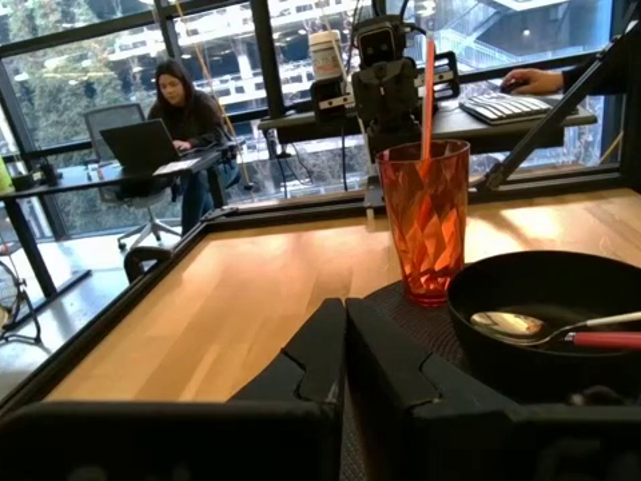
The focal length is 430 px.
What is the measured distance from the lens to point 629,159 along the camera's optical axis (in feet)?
2.178

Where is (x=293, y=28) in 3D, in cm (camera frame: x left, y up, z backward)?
(19.1, 144.8, -295.1)

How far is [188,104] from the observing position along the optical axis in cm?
257.5

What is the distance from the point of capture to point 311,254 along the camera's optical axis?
62.6 centimetres

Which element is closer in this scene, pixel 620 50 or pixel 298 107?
pixel 620 50

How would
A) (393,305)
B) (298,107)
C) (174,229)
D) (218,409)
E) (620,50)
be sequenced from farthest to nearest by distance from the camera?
(174,229)
(298,107)
(620,50)
(393,305)
(218,409)

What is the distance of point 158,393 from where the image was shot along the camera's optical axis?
37.9cm

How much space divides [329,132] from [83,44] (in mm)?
3039

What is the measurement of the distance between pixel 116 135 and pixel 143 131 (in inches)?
6.15

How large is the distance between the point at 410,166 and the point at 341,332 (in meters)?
0.328

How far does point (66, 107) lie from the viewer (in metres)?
3.361

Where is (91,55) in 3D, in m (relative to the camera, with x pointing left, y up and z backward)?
(1.759, 1.419, -3.235)

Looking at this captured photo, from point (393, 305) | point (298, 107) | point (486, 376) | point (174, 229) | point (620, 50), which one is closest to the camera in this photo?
point (486, 376)

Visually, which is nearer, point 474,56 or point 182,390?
point 182,390

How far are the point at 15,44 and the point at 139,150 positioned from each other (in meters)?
2.008

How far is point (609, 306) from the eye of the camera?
0.350m

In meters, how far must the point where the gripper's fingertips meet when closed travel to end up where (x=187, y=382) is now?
0.325

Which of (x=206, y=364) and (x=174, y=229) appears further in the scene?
(x=174, y=229)

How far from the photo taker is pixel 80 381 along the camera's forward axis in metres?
0.415

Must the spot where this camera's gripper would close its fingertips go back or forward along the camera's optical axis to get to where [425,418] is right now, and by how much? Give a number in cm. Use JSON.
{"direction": "back", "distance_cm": 5.5}

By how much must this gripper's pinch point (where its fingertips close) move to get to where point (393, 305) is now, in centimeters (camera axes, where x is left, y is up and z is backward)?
(-7.0, -4.8, -34.6)

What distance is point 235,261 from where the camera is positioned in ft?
2.128

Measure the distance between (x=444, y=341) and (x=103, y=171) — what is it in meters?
2.349

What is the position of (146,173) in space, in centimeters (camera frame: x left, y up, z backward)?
(85.2, 32.9, -207.6)

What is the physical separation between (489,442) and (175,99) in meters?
2.790

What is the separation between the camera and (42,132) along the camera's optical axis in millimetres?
3430

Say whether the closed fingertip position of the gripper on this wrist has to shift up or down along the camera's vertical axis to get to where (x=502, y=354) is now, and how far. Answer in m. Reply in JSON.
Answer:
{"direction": "down", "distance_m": 0.055}
